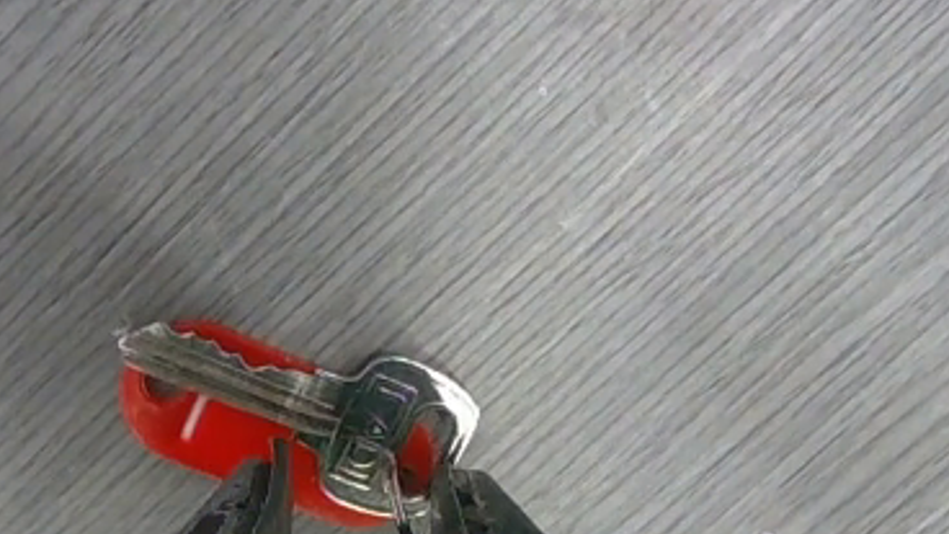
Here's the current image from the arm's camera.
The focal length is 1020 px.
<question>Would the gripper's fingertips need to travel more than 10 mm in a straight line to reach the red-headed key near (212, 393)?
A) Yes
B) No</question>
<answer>A</answer>
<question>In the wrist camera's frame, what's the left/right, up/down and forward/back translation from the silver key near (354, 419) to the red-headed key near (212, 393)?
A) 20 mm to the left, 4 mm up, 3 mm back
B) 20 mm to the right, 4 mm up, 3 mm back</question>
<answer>A</answer>
